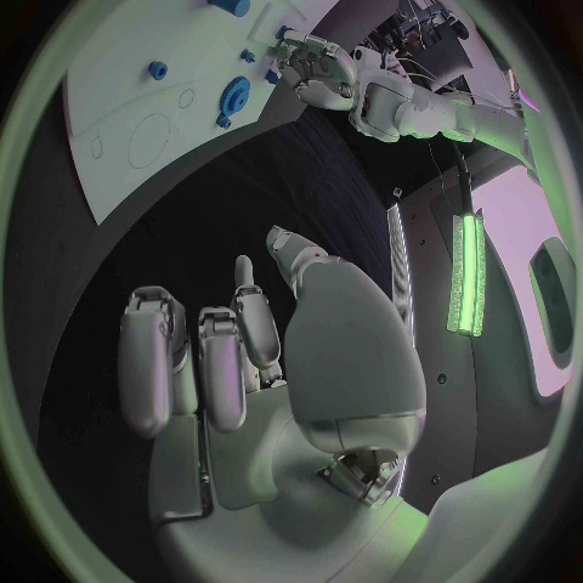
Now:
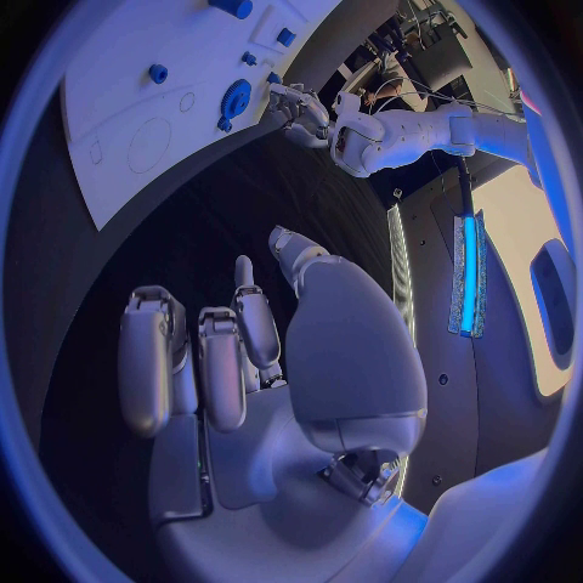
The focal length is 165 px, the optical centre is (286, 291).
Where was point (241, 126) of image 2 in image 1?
[240, 123]
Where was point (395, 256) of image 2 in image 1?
[394, 256]
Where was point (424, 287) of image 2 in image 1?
[423, 286]
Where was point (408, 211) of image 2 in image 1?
[408, 211]
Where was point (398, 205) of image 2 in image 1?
[398, 205]
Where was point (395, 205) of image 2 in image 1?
[395, 205]
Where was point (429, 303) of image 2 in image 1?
[428, 302]
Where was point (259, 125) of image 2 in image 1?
[258, 122]
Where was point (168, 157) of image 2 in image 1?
[167, 153]
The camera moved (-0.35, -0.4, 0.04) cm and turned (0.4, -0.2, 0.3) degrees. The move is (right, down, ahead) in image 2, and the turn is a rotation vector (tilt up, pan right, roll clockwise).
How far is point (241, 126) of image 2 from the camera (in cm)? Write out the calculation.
Same point in image 1: (240, 123)
Lens distortion: too large to triangulate
Estimated depth ≈ 29.1 cm
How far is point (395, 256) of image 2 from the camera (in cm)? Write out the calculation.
Same point in image 1: (394, 256)
Lens distortion: too large to triangulate
Estimated depth ≈ 197.6 cm
